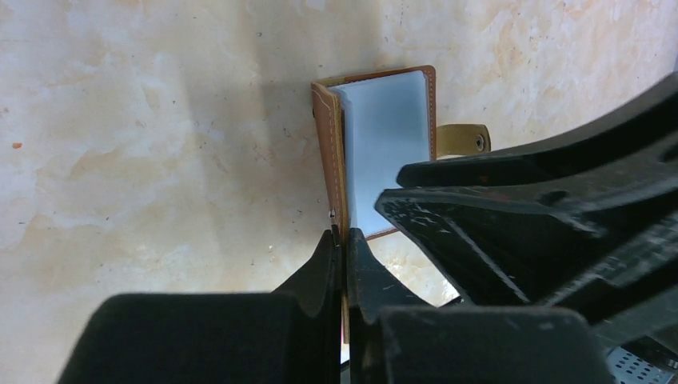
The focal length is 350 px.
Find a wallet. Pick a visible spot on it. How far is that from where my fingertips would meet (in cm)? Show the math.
Where the fingertips would meet: at (344, 237), depth ≈ 14.9 cm
Wallet: at (380, 135), depth ≈ 19.2 cm
Forward = object depth - fingertip depth = 19.2 - 14.9 = 4.3 cm
Right of the fingertips ≈ 2.0 cm
Down from the fingertips ≈ -5.1 cm
Distance = √(forward² + right² + down²) = √(4.3² + 2.0² + (-5.1)²) = 7.0 cm
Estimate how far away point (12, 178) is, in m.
0.13
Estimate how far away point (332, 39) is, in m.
0.19
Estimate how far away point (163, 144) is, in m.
0.15
